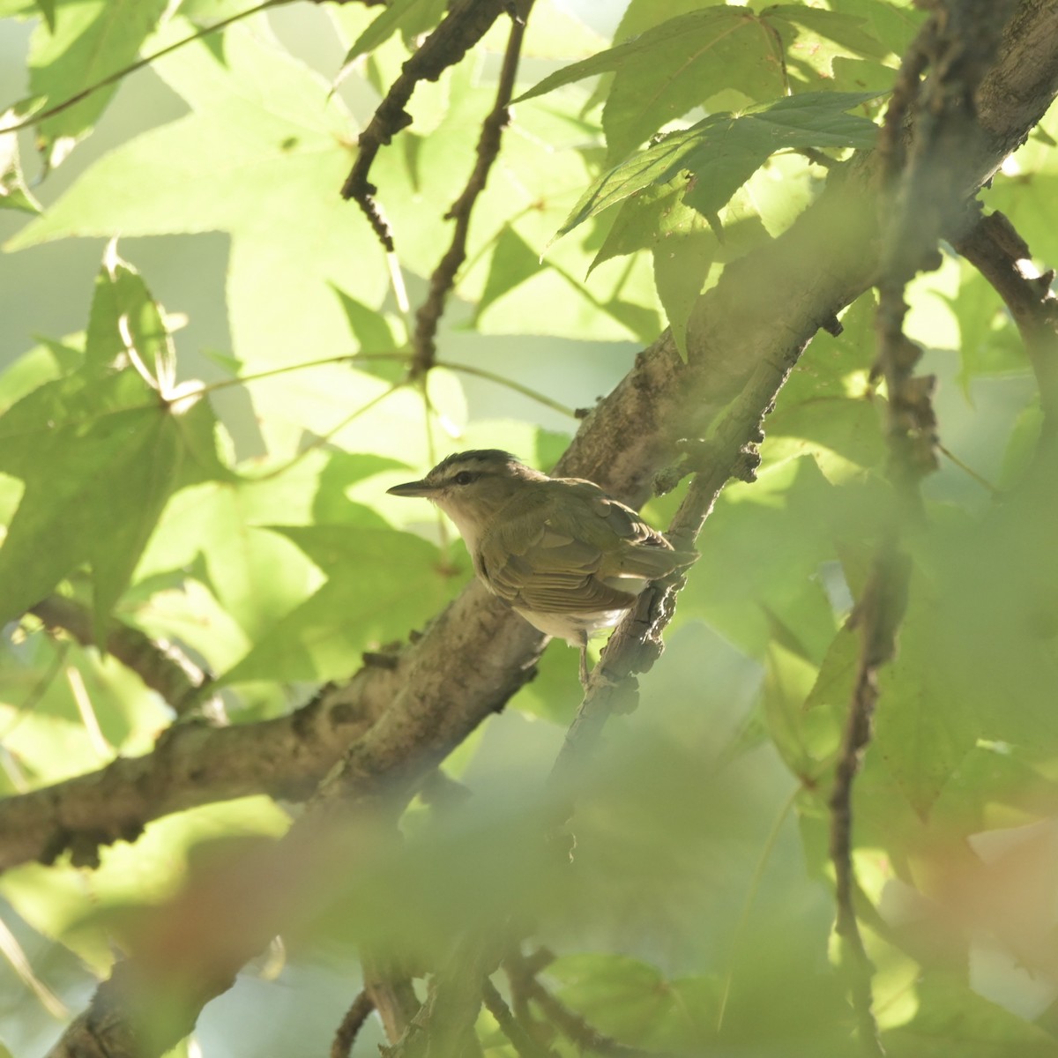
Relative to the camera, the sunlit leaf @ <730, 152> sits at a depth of 46.2 cm.
